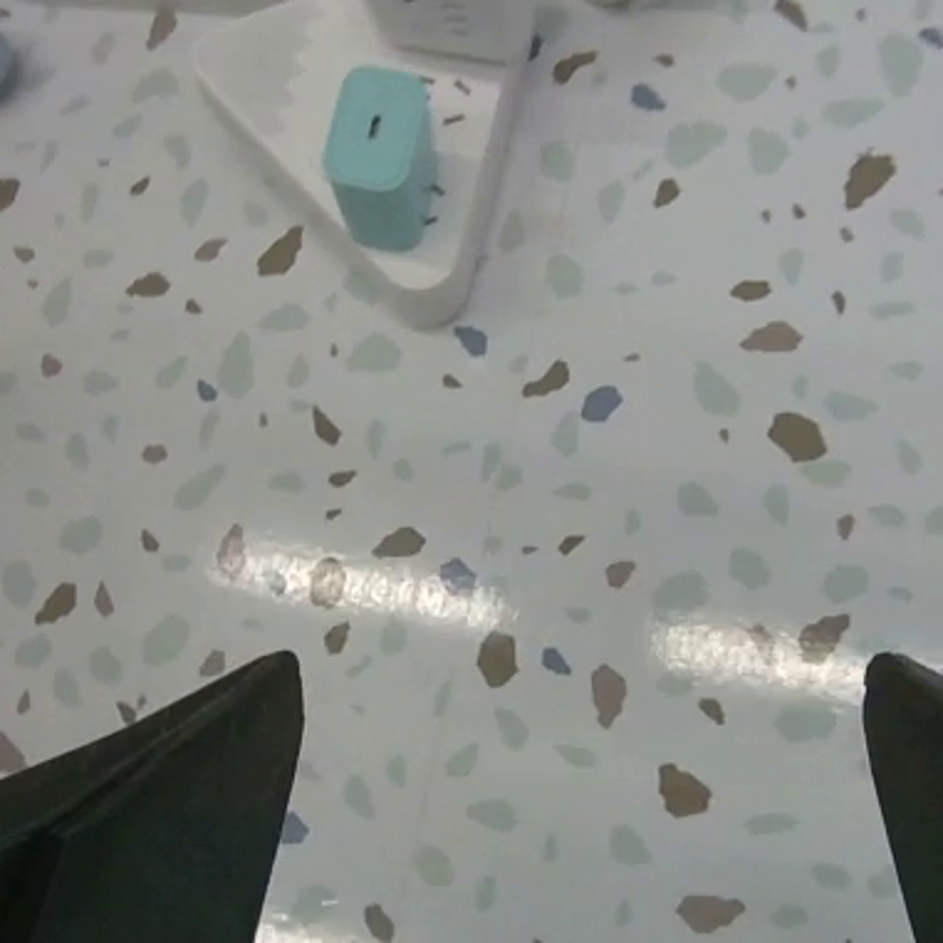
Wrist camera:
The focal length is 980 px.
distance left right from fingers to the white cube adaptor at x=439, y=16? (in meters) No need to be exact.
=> 0.05 meters to the left.
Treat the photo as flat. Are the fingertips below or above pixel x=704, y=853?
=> Above.
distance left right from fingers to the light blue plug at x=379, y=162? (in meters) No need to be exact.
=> 0.06 meters to the left.
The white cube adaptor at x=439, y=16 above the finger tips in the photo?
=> Yes.
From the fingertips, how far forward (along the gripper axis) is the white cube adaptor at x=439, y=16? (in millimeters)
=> 272 millimeters.
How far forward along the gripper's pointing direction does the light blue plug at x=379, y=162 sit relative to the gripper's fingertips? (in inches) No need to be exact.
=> 8 inches.
